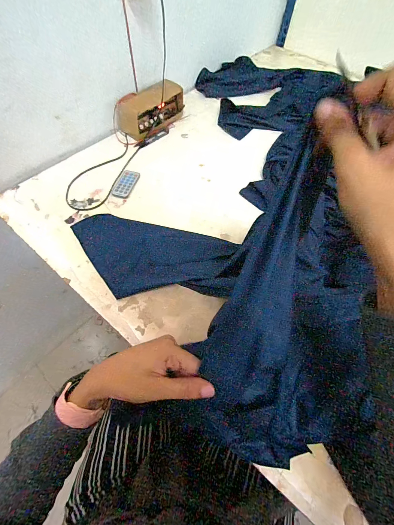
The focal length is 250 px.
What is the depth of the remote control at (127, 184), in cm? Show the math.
Opposite edges: (133, 171), (117, 198)
Physical size across the view ≈ 7.3 cm
Size in the image = √((133 - 117)² + (198 - 171)²) = 31 px
Depth = focal length · physical size / size in the image = 250 · 7.3 / 31 = 58.9 cm
